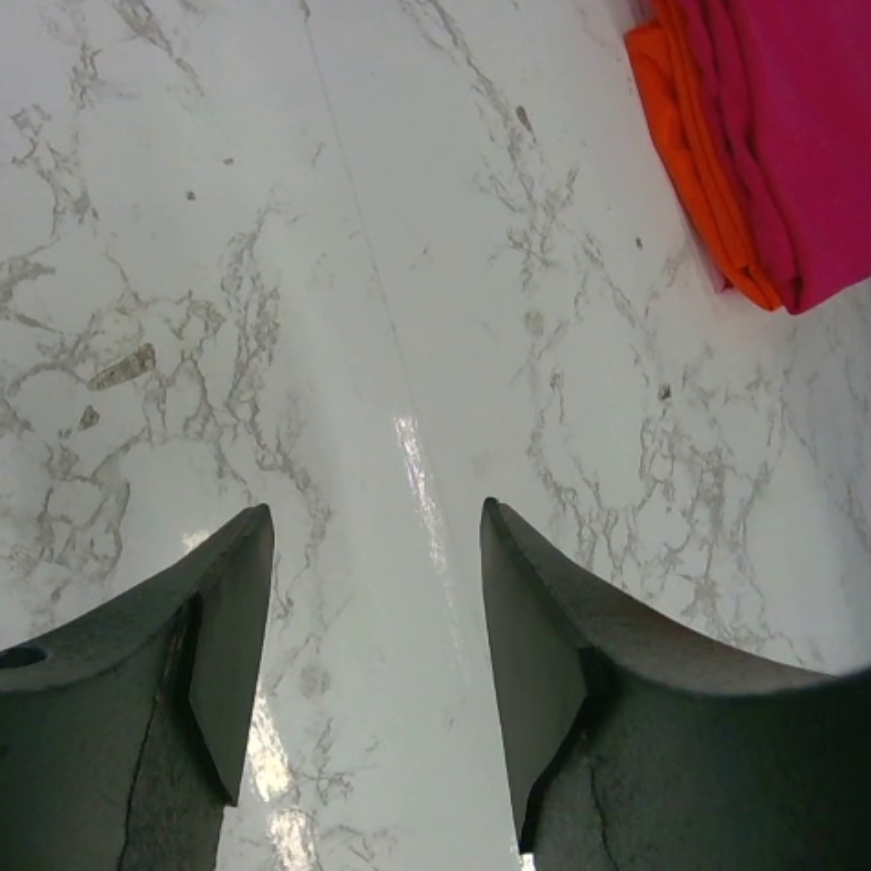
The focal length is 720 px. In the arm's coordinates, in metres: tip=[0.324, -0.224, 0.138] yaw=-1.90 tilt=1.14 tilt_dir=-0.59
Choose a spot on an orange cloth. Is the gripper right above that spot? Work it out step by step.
Orange cloth: at (666, 74)
Going straight down, the gripper lands at: (206, 545)
Offset right in the image ≈ 0.243 m
Offset up in the image ≈ 0.265 m
Image right, in the arm's axes = (cos(yaw), sin(yaw)) = (cos(-1.90), sin(-1.90)) = (-0.323, -0.946)
Image up, in the arm's axes = (-sin(yaw), cos(yaw)) = (0.946, -0.323)
Move = offset right * image right + offset up * image up = 0.243 * (-0.323, -0.946) + 0.265 * (0.946, -0.323) = (0.172, -0.315) m
New position = tip + move = (0.324, -0.224) + (0.172, -0.315) = (0.496, -0.539) m
Length of the move = sqrt(0.172^2 + (-0.315)^2) = 0.359 m
Lined up (within 0.02 m)? 0.359 >= 0.02, so no
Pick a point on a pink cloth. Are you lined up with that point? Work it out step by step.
Pink cloth: at (813, 74)
Going straight down, the gripper lands at: (206, 545)
Offset right in the image ≈ 0.322 m
Offset up in the image ≈ 0.268 m
Image right, in the arm's axes = (cos(yaw), sin(yaw)) = (cos(-1.90), sin(-1.90)) = (-0.323, -0.946)
Image up, in the arm's axes = (-sin(yaw), cos(yaw)) = (0.946, -0.323)
Move = offset right * image right + offset up * image up = 0.322 * (-0.323, -0.946) + 0.268 * (0.946, -0.323) = (0.150, -0.391) m
New position = tip + move = (0.324, -0.224) + (0.150, -0.391) = (0.474, -0.615) m
Length of the move = sqrt(0.150^2 + (-0.391)^2) = 0.419 m
Lined up (within 0.02 m)? 0.419 >= 0.02, so no
